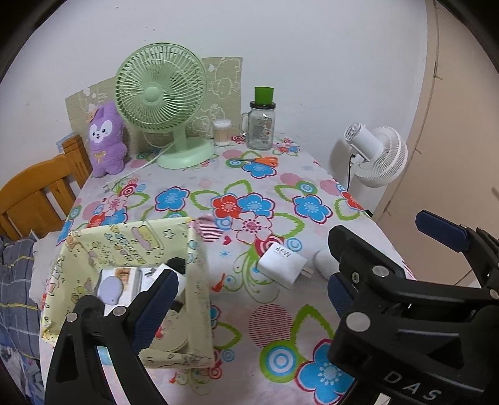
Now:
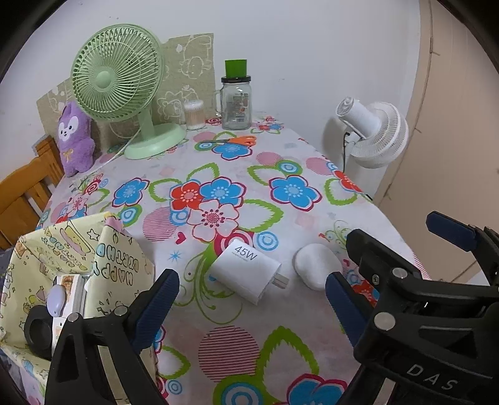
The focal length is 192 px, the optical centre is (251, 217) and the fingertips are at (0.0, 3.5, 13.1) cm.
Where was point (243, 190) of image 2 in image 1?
[272, 205]
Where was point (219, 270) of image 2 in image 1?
[264, 264]
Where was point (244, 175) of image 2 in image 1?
[272, 192]
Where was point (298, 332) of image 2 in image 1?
[319, 309]
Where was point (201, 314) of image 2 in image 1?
[249, 297]
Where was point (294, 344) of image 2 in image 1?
[316, 317]
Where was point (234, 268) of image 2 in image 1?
[276, 262]
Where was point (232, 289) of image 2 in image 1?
[272, 278]
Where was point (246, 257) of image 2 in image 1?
[283, 255]
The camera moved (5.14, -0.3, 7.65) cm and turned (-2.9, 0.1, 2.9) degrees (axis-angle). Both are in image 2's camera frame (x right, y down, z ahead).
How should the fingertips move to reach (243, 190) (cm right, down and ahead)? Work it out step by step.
Match in image 1: (272, 205)
Lens distortion: small
Without the rotation = (272, 205) rotated by (2.9, -0.1, -2.9) degrees = (271, 194)
Parallax in x = 271 - 243 = 28 px
Pixels from centre = 271 - 251 = 20 px
Depth = (focal length * move right - pixels from centre * move ahead) / parallax = (192 * 5.14 - 20 * 7.65) / 28 = (986.88 - 153) / 28 = 833.88 / 28 = 29.8 cm
Right of the camera = (x - centre x) * depth / focal length = (243 - 251) * 29.8 / 192 = -1.2 cm
Down from the camera = (y - centre y) * depth / focal length = (190 - 217) * 29.8 / 192 = -4.2 cm
From the fingertips = (right, down, depth) - fingertips = (-1.2, -4.2, 29.8) - (0.0, 3.5, 13.1) = (-1.2, -7.7, 16.7) cm
Is that point where the fingertips would close? no
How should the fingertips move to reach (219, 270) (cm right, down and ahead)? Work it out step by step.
Match in image 1: (264, 264)
Lens distortion: small
Without the rotation = (264, 264) rotated by (2.9, -0.1, -2.9) degrees = (266, 253)
Parallax in x = 266 - 219 = 47 px
Pixels from centre = 266 - 251 = 15 px
Depth = (focal length * move right - pixels from centre * move ahead) / parallax = (192 * 5.14 - 15 * 7.65) / 47 = (986.88 - 114.75) / 47 = 872.13 / 47 = 18.6 cm
Right of the camera ≈ -3.2 cm
Down from the camera ≈ 5.3 cm
From the fingertips = (right, down, depth) - fingertips = (-3.2, 5.3, 18.6) - (0.0, 3.5, 13.1) = (-3.2, 1.8, 5.5) cm
Is that point where the fingertips would close? no
